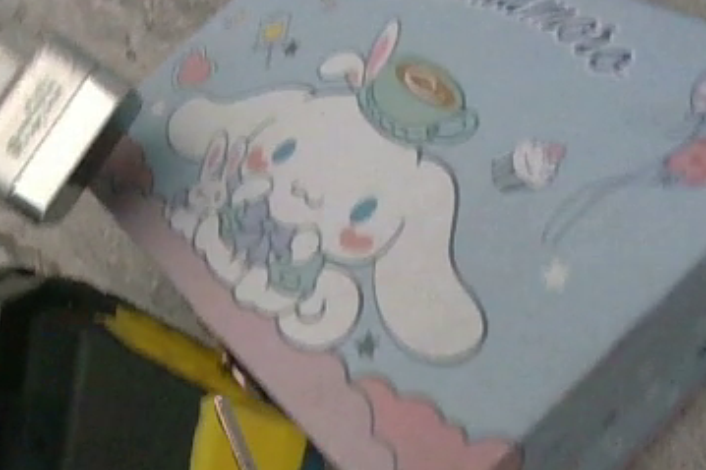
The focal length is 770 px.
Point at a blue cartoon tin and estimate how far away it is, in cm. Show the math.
Position in the image: (478, 197)
Edge pixels: (269, 393), (648, 3)
Size in pixels = √((648 − 269)² + (393 − 3)²) = 544 px
Actual size ≈ 13.1 cm
Distance = focal length × actual size ÷ size in pixels = 770 × 13.1 ÷ 544 = 18.5 cm
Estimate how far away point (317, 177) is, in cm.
21.4
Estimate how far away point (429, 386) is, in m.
0.171
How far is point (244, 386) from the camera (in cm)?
22.1
